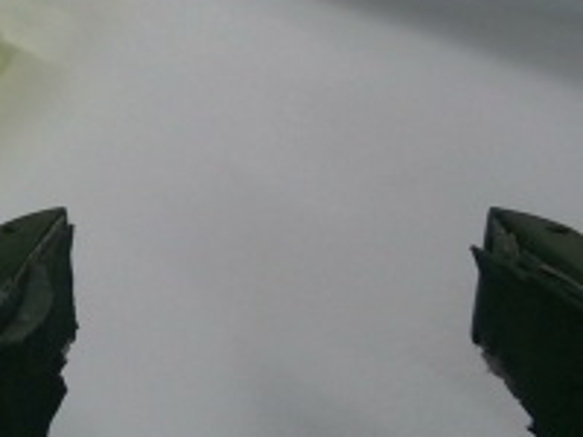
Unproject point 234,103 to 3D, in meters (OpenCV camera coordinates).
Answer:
(-0.022, -0.044, 0.241)

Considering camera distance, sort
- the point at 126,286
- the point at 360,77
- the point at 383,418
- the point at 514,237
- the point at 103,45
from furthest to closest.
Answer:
the point at 103,45, the point at 360,77, the point at 126,286, the point at 383,418, the point at 514,237

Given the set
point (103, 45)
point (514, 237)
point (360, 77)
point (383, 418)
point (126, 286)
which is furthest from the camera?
point (103, 45)

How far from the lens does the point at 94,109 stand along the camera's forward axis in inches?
9.86

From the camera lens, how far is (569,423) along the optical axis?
3.25 inches

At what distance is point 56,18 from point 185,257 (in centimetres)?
14.3

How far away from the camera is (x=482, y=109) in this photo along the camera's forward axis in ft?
0.729

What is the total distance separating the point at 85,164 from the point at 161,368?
8.9cm

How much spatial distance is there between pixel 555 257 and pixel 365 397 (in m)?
0.109

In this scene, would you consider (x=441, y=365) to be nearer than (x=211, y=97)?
Yes

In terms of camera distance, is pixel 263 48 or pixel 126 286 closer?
pixel 126 286

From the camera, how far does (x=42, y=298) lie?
0.268 feet

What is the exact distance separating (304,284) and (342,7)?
0.117m

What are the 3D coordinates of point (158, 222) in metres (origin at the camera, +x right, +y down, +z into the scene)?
(-0.047, 0.002, 0.221)

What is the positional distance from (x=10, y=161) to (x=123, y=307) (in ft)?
0.283

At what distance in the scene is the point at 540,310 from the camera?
0.287ft

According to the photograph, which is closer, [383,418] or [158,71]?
[383,418]

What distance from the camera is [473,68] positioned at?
231 millimetres

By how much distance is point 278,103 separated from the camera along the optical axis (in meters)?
0.237

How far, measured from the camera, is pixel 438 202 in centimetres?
20.9

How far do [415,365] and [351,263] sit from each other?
37 millimetres

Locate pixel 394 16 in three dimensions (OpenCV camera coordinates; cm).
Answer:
(3.9, -7.8, 24.7)

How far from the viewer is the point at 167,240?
0.713ft
